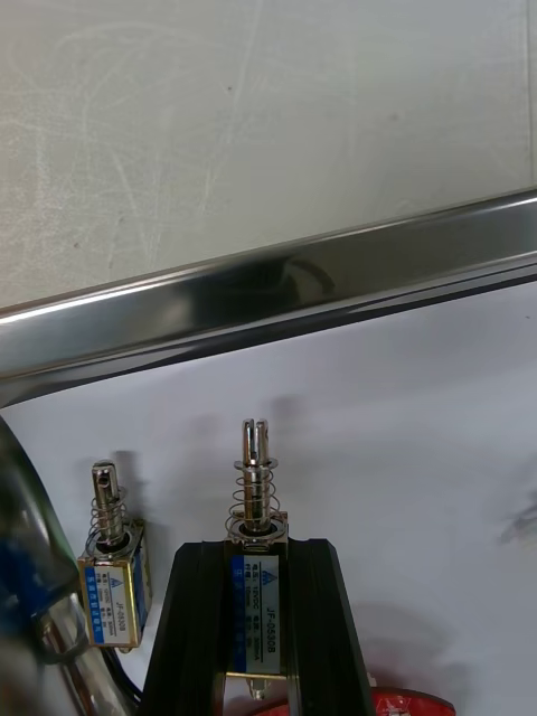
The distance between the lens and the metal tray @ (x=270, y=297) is 0.081 m.
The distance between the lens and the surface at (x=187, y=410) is 0.114 m.
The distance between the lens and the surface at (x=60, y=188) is 0.098 m.
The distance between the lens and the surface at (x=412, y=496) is 0.126 m.
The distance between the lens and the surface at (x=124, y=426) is 0.113 m.
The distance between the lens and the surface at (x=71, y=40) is 0.090 m.
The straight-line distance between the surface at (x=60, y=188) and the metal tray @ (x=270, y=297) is 0.056 m.
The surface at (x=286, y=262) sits 0.080 m from the camera.
